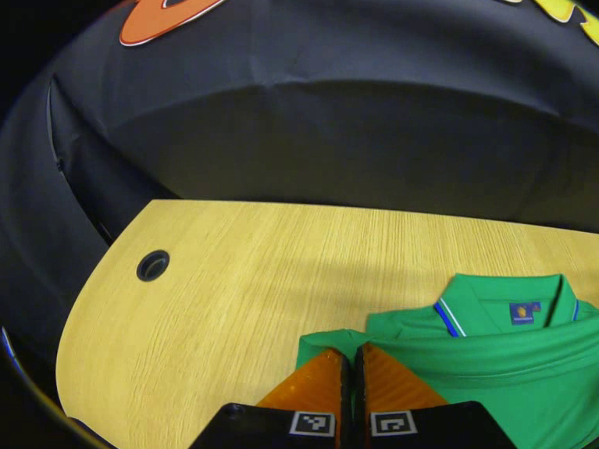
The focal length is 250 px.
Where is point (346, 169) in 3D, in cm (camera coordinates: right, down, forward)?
(5.0, -6.9, 26.8)

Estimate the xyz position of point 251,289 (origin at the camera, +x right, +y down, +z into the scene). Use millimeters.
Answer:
(-54, 77, 258)

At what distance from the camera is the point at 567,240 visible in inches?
8.04

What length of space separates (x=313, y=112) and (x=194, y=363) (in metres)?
0.30

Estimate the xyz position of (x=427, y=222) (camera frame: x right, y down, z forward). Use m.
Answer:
(0.162, -0.006, 0.289)

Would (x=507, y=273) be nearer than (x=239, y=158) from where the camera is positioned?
Yes

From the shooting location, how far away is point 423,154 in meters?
0.22

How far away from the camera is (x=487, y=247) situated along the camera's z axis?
23.8 cm

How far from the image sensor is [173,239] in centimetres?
35.5

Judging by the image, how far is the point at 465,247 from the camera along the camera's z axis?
24.6 cm

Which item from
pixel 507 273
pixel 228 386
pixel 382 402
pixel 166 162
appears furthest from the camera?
pixel 166 162

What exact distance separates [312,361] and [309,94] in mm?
246

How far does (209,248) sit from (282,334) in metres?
0.17

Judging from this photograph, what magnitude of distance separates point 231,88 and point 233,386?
0.33m

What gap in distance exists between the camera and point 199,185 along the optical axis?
0.35 m

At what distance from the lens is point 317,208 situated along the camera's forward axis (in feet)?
1.14

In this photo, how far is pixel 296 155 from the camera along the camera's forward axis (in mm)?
271

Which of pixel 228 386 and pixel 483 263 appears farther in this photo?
pixel 483 263

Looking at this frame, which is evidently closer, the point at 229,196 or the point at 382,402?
the point at 382,402

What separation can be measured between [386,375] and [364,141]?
9.00 inches

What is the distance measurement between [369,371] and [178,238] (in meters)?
0.34

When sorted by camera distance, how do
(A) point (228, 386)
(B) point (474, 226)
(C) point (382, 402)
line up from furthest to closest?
(B) point (474, 226) → (A) point (228, 386) → (C) point (382, 402)

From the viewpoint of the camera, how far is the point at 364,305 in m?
0.22
